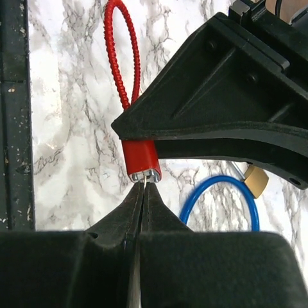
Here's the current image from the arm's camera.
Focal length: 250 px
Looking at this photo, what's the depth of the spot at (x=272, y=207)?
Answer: Around 503 mm.
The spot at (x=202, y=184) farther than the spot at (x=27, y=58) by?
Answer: Around 104 mm.
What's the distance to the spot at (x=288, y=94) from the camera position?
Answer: Around 118 mm.
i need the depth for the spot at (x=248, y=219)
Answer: Around 462 mm.
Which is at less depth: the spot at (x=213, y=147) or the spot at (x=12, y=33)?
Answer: The spot at (x=213, y=147).
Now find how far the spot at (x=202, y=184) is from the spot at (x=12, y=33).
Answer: Around 334 mm.
